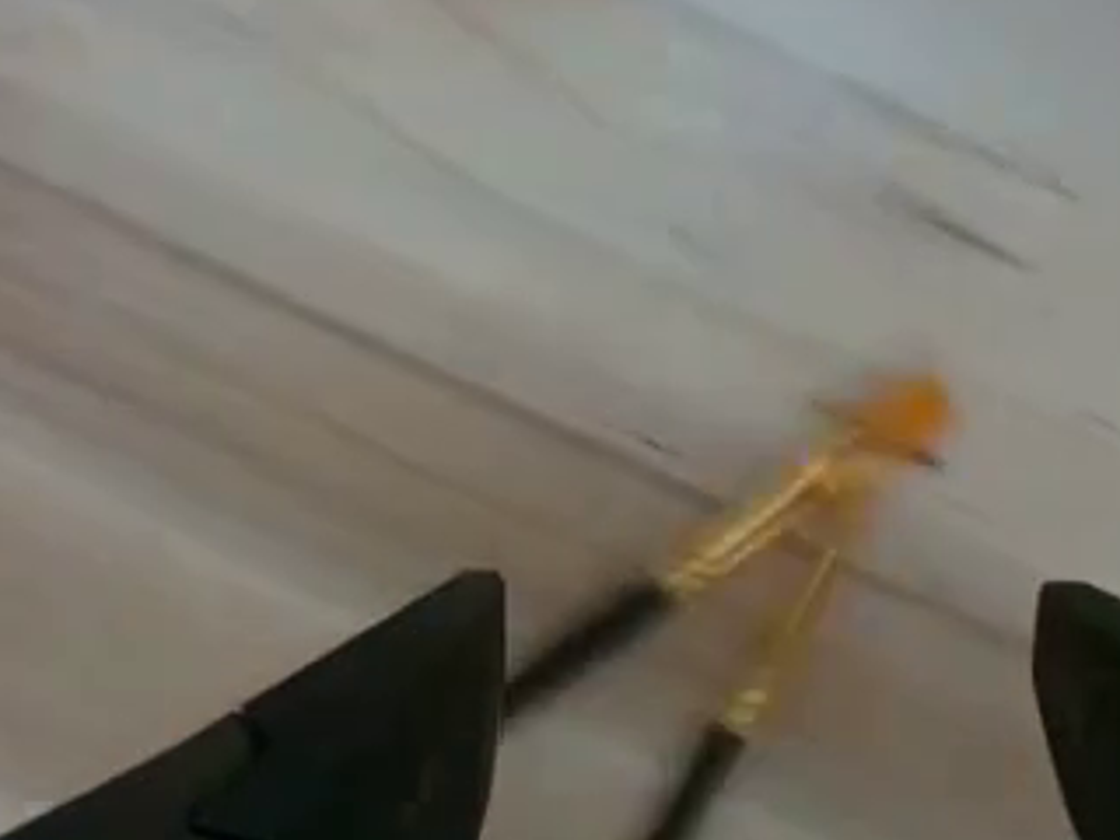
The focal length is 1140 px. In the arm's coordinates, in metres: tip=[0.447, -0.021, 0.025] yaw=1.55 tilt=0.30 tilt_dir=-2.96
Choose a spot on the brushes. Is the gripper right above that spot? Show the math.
Brushes: pixel (754, 694)
Where the gripper would land: (771, 560)
Gap right in the picture: about -0.003 m
Gap up in the picture: about -0.017 m
Picture right, in the arm's axes = (cos(yaw), sin(yaw)) = (cos(1.55), sin(1.55)) = (0.021, 1.000)
Picture up, in the arm's axes = (-sin(yaw), cos(yaw)) = (-1.000, 0.021)
Move = gap right * picture right + gap up * picture up = -0.003 * (0.021, 1.000) + (-0.017) * (-1.000, 0.021) = (0.017, -0.003) m
Target = tip + move = (0.447, -0.021) + (0.017, -0.003) = (0.464, -0.024) m
Distance to move = sqrt(0.017^2 + (-0.003)^2) = 0.017 m
Lined up (within 0.02 m)? 0.017 < 0.02, so yes
